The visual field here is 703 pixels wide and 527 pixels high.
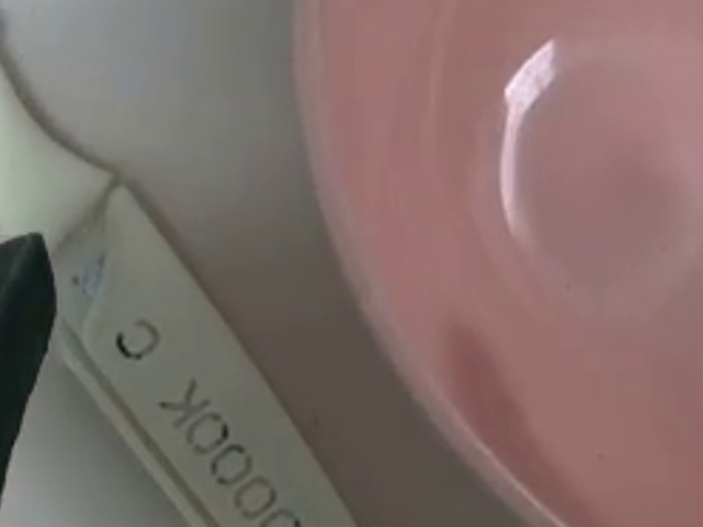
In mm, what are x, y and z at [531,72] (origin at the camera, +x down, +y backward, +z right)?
(-35, -175, 33)

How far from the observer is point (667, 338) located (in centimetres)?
17.5

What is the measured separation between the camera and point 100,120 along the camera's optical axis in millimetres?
181

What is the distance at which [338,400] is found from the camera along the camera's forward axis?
0.18 m

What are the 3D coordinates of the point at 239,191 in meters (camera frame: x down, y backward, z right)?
(-0.014, -0.181, -0.022)

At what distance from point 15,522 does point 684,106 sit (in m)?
0.15

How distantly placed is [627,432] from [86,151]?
11.2cm

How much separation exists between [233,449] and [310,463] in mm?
14

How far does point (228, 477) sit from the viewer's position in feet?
0.54

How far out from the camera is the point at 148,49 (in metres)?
0.18

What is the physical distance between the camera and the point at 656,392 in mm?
166

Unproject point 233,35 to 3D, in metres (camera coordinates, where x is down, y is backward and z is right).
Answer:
(-0.045, -0.187, -0.024)

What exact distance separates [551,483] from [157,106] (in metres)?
0.11

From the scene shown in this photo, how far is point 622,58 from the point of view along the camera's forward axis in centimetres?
18.1

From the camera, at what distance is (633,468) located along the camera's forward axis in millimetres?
146

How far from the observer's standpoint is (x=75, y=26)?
0.18 metres

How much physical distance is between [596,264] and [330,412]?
5.7 centimetres

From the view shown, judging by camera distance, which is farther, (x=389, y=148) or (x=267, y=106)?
(x=267, y=106)

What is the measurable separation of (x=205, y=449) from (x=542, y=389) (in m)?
0.06
